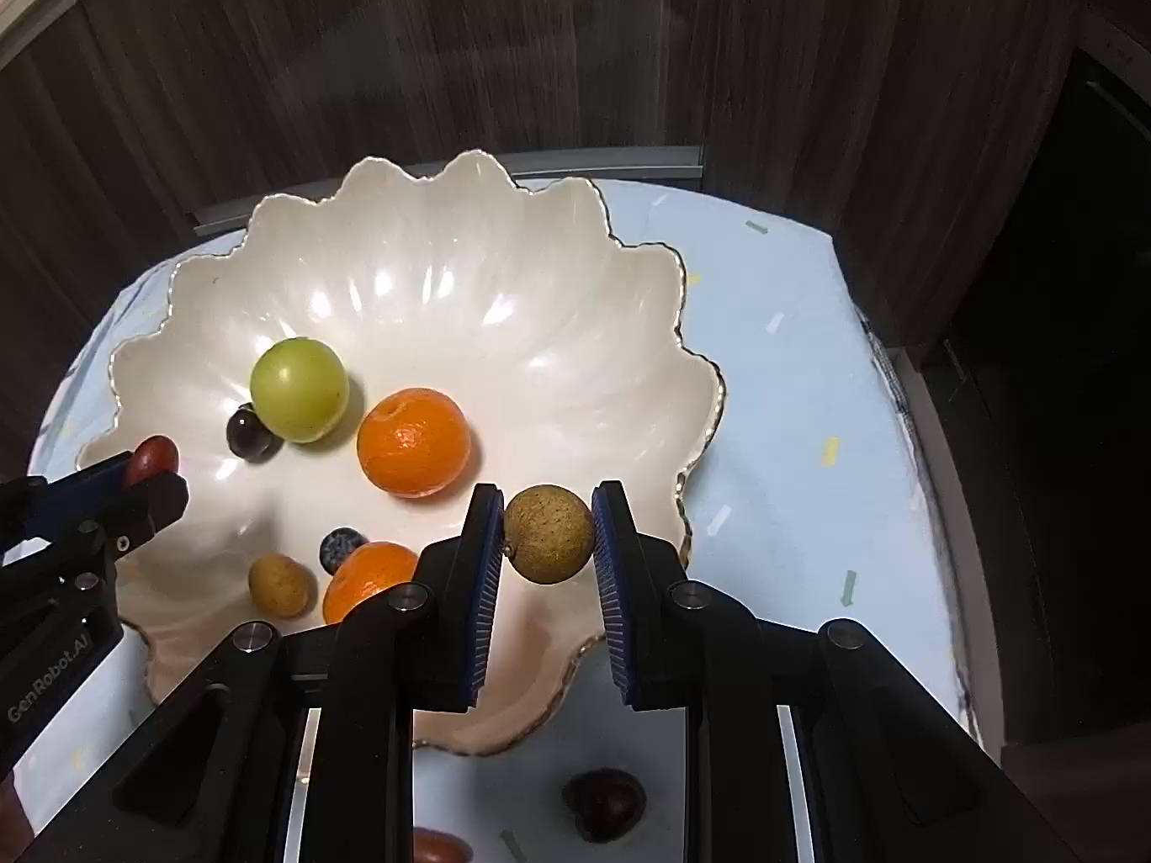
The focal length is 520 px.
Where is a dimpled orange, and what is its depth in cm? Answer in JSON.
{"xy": [415, 442], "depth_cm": 19.5}
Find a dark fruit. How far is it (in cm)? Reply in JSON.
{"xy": [604, 803], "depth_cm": 12.6}
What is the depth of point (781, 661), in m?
0.062
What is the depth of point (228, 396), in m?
0.250
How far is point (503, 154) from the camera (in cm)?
47.3
